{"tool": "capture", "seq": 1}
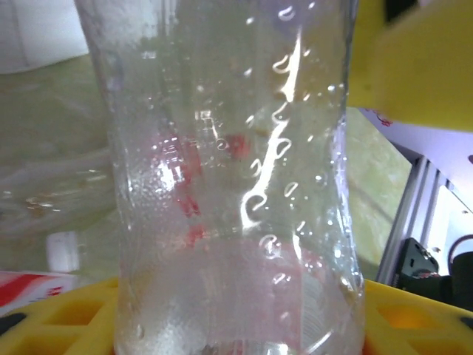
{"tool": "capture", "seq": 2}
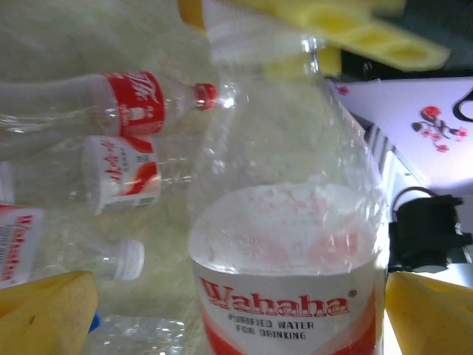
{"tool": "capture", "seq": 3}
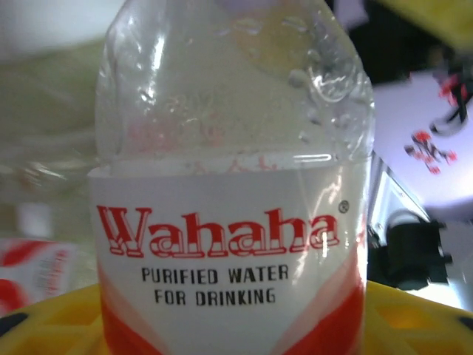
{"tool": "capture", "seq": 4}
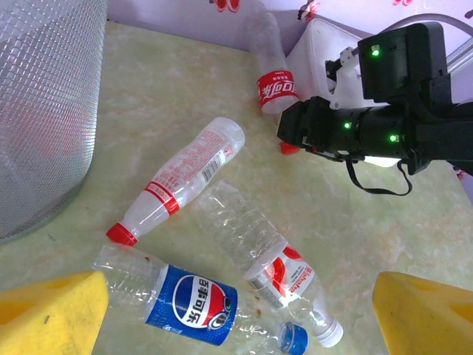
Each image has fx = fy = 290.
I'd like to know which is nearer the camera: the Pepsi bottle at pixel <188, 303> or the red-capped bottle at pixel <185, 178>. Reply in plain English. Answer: the Pepsi bottle
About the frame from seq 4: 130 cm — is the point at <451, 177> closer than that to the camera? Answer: Yes.
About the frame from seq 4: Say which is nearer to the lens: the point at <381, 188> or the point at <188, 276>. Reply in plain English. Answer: That would be the point at <188, 276>.
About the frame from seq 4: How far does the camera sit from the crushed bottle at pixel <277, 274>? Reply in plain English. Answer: Estimated at 31.5 cm.
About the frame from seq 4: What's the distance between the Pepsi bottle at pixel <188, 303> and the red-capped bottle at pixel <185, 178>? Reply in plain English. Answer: Best guess: 13.2 cm.
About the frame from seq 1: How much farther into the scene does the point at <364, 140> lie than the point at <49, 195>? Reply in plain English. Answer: by 25.7 cm
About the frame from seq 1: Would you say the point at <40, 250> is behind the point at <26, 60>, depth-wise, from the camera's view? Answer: No.
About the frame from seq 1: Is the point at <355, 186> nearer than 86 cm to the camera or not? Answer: Yes.
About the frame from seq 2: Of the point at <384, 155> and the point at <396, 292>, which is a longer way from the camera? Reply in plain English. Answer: The point at <384, 155> lies farther out.
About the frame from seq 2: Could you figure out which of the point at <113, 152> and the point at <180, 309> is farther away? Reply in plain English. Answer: It's the point at <180, 309>.
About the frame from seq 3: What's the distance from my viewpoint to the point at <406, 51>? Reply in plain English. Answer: It's about 15.0 cm away.
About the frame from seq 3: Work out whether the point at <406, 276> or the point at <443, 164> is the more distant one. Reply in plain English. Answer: The point at <443, 164> is the farther one.
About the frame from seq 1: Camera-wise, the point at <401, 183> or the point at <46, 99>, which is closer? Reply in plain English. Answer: The point at <46, 99> sits closer.
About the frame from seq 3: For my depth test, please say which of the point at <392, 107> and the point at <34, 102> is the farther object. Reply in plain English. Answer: I'd go with the point at <392, 107>.
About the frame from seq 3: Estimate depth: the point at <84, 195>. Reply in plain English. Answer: Roughly 30.9 cm.
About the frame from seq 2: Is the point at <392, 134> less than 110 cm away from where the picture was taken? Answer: Yes.
